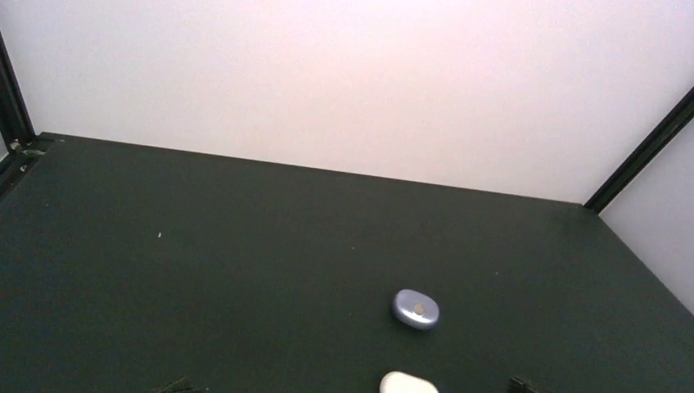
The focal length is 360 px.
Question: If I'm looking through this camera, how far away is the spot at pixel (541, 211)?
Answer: 78.1 centimetres

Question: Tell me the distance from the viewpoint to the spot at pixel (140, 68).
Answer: 52.8 centimetres

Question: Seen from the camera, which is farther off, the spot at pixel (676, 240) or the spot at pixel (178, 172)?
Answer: the spot at pixel (676, 240)

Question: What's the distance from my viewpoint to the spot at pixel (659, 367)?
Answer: 52.9 centimetres

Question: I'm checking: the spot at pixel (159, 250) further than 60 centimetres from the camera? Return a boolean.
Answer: false

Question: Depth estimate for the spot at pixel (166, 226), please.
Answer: 48.0 centimetres

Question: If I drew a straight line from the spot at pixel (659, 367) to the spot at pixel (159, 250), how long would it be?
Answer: 73.4 centimetres

